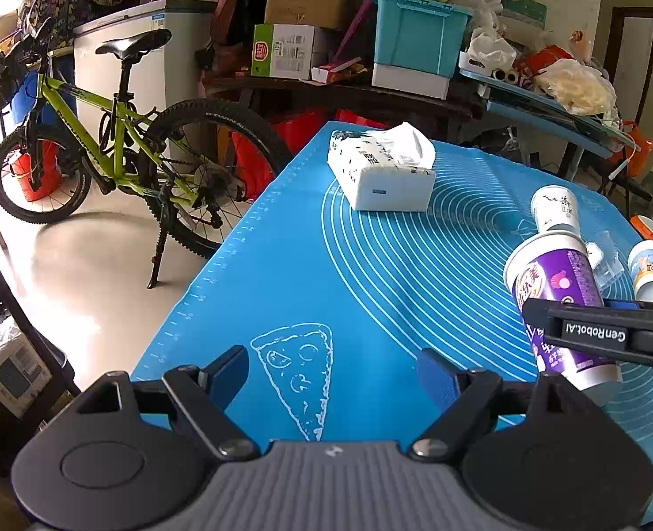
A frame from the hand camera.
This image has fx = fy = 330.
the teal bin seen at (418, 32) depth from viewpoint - 89.3 cm
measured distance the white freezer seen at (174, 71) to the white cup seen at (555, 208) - 138.8 cm
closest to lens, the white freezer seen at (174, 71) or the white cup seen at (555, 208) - The white cup
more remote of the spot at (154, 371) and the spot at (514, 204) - The spot at (514, 204)
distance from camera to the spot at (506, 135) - 97.7 cm
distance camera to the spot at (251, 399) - 18.2 cm
